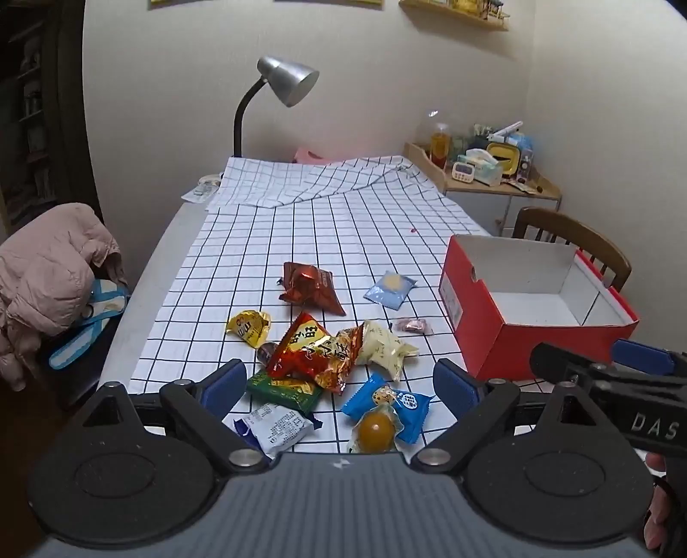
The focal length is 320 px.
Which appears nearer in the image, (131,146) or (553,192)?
(131,146)

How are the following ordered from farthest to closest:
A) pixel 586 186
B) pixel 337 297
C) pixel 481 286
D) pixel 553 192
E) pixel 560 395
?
1. pixel 553 192
2. pixel 586 186
3. pixel 337 297
4. pixel 481 286
5. pixel 560 395

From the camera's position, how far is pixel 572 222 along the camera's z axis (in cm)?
85.1

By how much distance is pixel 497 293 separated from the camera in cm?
53.0

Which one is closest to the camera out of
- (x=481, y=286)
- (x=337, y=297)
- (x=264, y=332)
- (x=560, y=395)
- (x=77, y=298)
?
(x=560, y=395)

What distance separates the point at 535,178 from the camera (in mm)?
1122

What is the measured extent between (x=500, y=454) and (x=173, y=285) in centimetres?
57.6

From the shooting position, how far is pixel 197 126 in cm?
97.8

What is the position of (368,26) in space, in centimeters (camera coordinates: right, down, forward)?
(10.2, -93.7, 87.8)

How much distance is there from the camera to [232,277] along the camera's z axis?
1.793 ft

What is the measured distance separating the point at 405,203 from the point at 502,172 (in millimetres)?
497

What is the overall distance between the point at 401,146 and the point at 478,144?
31.5 cm

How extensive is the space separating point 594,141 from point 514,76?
1.572 feet

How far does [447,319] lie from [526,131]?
124.8cm

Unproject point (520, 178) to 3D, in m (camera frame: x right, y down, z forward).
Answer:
(0.740, -0.441, 1.121)

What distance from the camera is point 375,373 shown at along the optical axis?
1.290 ft

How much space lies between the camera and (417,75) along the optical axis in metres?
1.021

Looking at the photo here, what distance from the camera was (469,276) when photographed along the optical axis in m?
0.410

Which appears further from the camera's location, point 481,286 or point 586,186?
point 586,186

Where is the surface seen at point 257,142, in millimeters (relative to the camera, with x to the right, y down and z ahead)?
(-304, -529, 1075)

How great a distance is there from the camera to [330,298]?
18.56 inches

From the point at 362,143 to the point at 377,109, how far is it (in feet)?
0.489

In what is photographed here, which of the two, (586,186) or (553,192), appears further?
(553,192)
